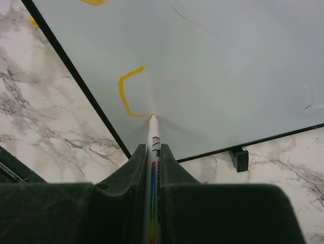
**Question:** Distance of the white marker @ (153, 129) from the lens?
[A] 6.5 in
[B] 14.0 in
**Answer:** A

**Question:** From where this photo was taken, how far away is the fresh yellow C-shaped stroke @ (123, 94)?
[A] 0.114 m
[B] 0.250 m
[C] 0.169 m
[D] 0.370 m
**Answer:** C

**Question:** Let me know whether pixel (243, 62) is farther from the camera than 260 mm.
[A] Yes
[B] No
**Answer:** B

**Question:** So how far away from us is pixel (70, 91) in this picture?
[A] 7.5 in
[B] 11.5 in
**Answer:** B

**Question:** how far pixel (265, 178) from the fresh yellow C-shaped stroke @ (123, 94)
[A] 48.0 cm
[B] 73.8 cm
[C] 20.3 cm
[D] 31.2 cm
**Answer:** C

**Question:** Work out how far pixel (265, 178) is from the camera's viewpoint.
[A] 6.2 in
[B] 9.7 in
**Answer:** B

